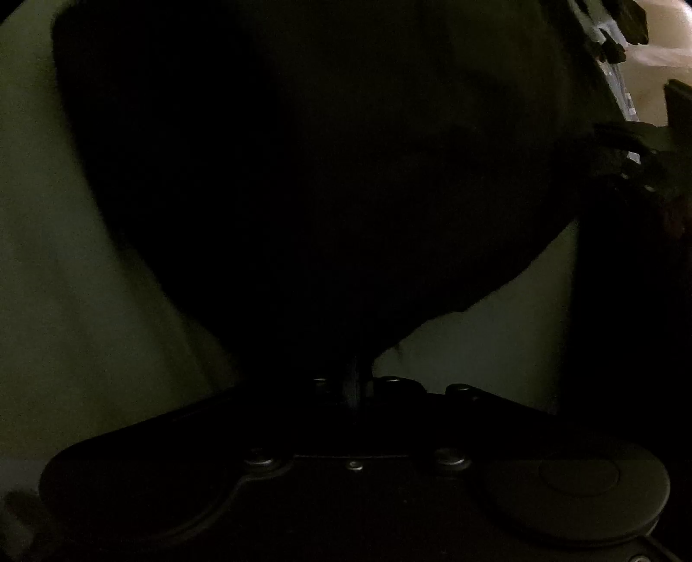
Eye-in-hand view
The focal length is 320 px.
- camera depth of the surface at (146, 288): 13.7 cm
- the surface at (100, 332) to the surface at (92, 351) straight line: 1.1 cm
- the surface at (144, 401) depth (from camera): 13.6 cm
- measured depth of the surface at (100, 332): 12.3 cm
- camera-to-surface at (92, 351) distance: 12.0 cm
- estimated depth of the surface at (94, 242): 12.0 cm
- the surface at (139, 300) camera range: 13.5 cm
